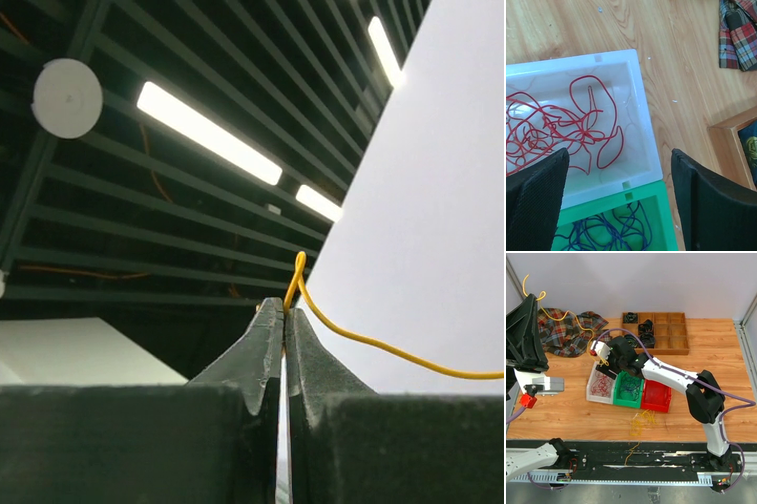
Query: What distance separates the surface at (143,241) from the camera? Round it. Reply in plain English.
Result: The range from the camera to the surface at (143,241) is 206 centimetres.
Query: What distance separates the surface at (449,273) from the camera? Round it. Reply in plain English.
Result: The range from the camera to the surface at (449,273) is 70 centimetres.
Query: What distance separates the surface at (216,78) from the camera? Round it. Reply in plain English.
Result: The range from the camera to the surface at (216,78) is 193 centimetres.
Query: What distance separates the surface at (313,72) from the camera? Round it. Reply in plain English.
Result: The range from the camera to the surface at (313,72) is 255 centimetres.
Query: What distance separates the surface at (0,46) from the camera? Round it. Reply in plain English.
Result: The range from the camera to the surface at (0,46) is 126 centimetres.
